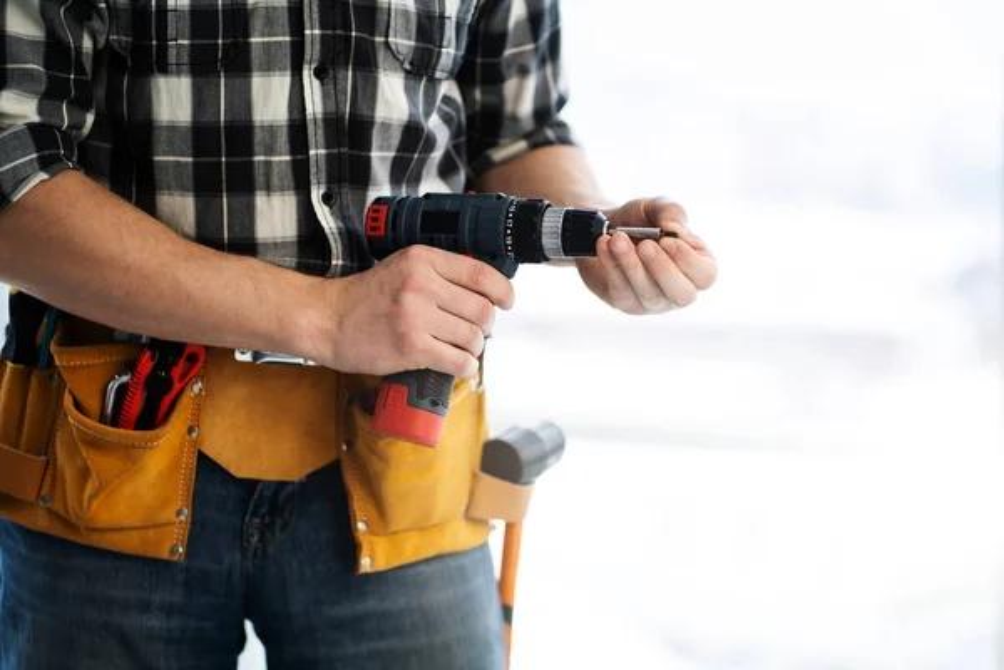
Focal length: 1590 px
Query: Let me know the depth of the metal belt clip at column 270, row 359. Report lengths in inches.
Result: Close to 54.5 in.
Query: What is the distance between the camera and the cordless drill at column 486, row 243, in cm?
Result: 134.3 cm or so.
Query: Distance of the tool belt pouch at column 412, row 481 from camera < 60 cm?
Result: No
